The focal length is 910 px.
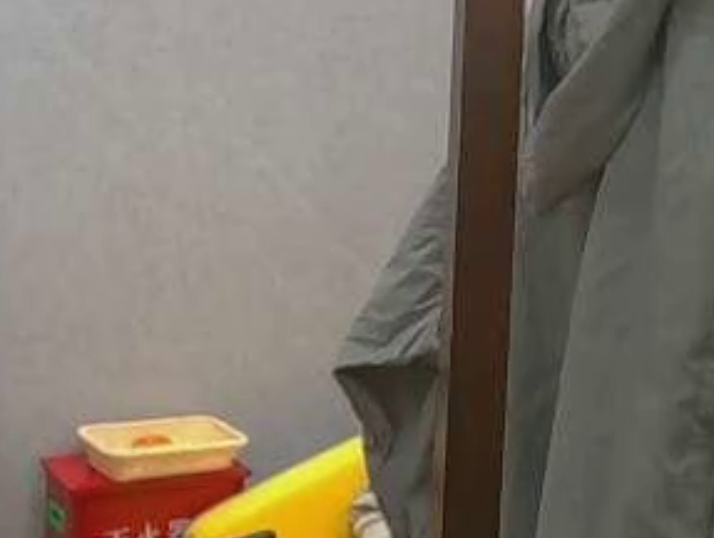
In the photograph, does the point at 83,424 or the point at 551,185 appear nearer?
the point at 551,185

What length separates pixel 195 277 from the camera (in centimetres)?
184.4

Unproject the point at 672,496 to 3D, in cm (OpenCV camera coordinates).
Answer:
(17.6, 12.7, 48.5)

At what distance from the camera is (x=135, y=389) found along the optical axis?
1.802 metres

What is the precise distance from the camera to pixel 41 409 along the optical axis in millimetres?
1721

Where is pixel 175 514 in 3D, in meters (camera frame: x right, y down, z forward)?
(-0.324, 0.443, 1.641)

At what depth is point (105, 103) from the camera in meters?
1.732

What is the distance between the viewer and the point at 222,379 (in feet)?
6.193

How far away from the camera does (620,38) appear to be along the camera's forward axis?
1.747 feet

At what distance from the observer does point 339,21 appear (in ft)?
6.379

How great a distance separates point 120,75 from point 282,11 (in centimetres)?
36.3

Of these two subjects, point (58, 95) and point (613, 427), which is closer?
point (613, 427)

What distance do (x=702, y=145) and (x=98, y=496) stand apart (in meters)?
1.343

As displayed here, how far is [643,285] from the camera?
52.7 cm

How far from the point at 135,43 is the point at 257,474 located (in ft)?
2.960

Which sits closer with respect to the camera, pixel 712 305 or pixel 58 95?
pixel 712 305

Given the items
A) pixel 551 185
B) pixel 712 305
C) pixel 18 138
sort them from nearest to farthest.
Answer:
pixel 712 305
pixel 551 185
pixel 18 138

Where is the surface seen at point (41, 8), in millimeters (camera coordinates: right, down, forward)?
(-556, -460, 1663)

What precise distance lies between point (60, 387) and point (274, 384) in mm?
436

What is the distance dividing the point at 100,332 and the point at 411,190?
733 millimetres

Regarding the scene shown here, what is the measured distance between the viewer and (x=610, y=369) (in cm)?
53.6

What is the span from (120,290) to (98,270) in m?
0.057

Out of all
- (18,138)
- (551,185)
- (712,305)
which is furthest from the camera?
(18,138)
